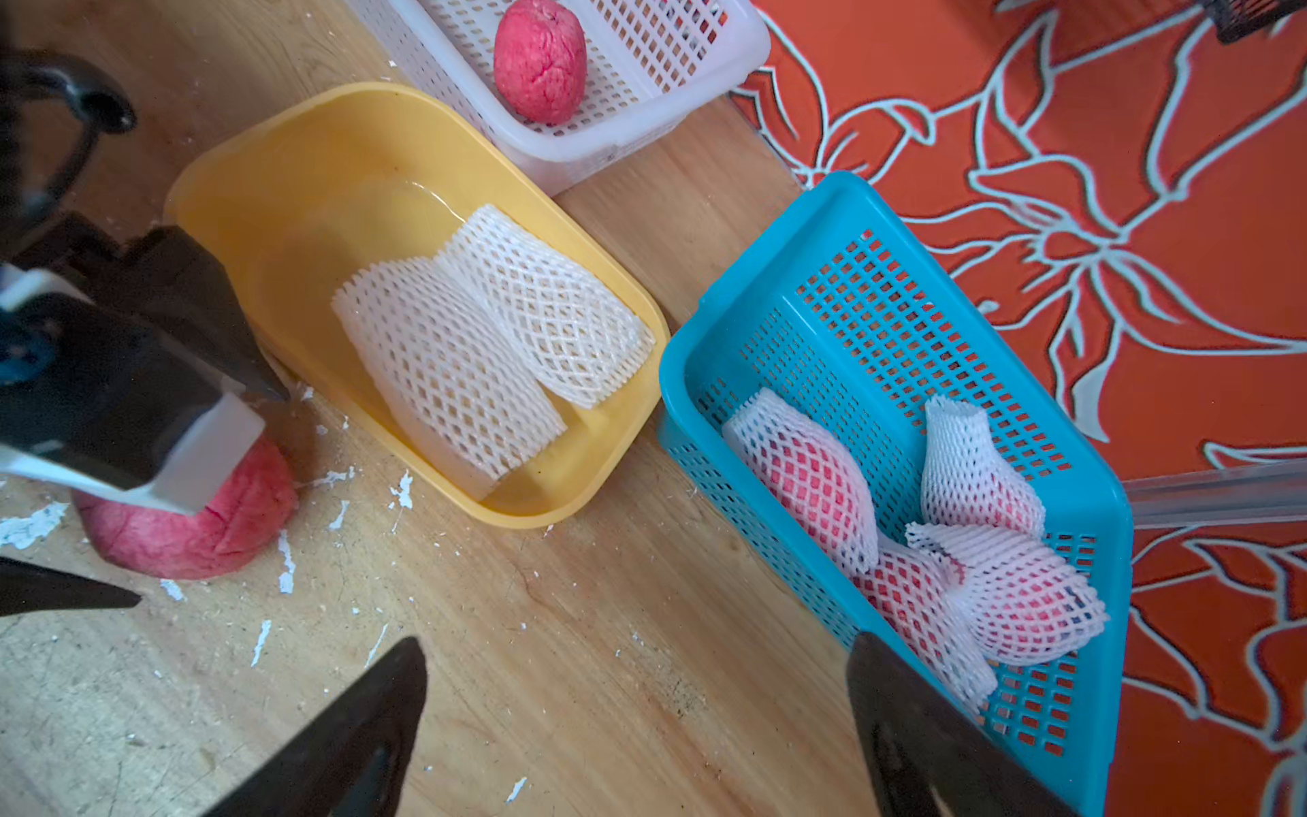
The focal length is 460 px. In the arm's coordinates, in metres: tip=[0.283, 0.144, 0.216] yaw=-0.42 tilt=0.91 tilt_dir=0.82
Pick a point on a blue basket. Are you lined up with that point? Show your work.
Blue basket: pixel (837, 318)
Going straight down, the gripper lands at: (509, 615)
Error right in the picture ≈ 0.259 m
Error up in the picture ≈ 0.229 m
Picture right, in the arm's axes = (cos(yaw), sin(yaw)) = (cos(-0.42), sin(-0.42)) = (0.913, -0.408)
Picture up, in the arm's axes = (-sin(yaw), cos(yaw)) = (0.408, 0.913)
Move = error right × picture right + error up × picture up = 0.259 × (0.913, -0.408) + 0.229 × (0.408, 0.913) = (0.330, 0.103) m
New position = tip + move = (0.283, 0.144) + (0.330, 0.103) = (0.613, 0.247) m
Distance to move = √(0.330² + 0.103²) = 0.346 m
Lined up (within 0.02 m)? 0.346 ≥ 0.02, so no
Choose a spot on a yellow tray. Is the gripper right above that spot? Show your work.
Yellow tray: pixel (347, 185)
Going straight down, the gripper lands at: (509, 615)
Error right in the picture ≈ -0.130 m
Error up in the picture ≈ 0.238 m
Picture right, in the arm's axes = (cos(yaw), sin(yaw)) = (cos(-0.42), sin(-0.42)) = (0.913, -0.408)
Picture up, in the arm's axes = (-sin(yaw), cos(yaw)) = (0.408, 0.913)
Move = error right × picture right + error up × picture up = -0.130 × (0.913, -0.408) + 0.238 × (0.408, 0.913) = (-0.022, 0.270) m
New position = tip + move = (0.283, 0.144) + (-0.022, 0.270) = (0.261, 0.414) m
Distance to move = √((-0.022)² + 0.270²) = 0.271 m
Lined up (within 0.02 m)? 0.271 ≥ 0.02, so no
